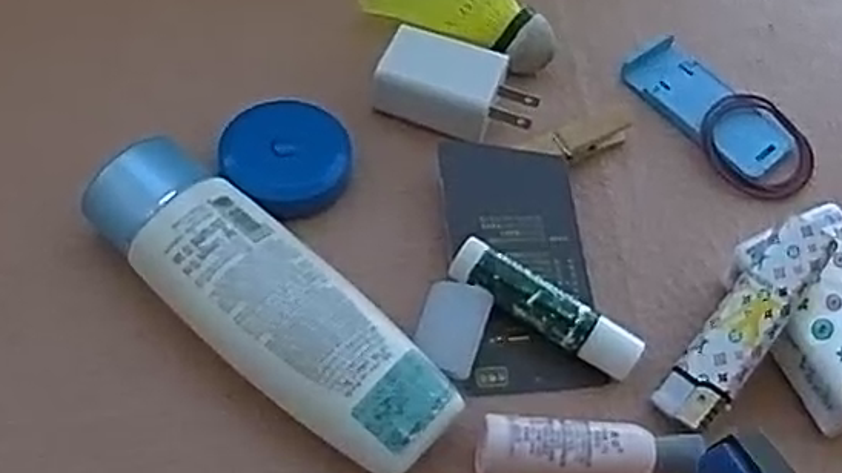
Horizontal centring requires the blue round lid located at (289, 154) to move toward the right.
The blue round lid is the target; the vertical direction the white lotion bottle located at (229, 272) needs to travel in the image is up.
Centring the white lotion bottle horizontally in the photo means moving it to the right.
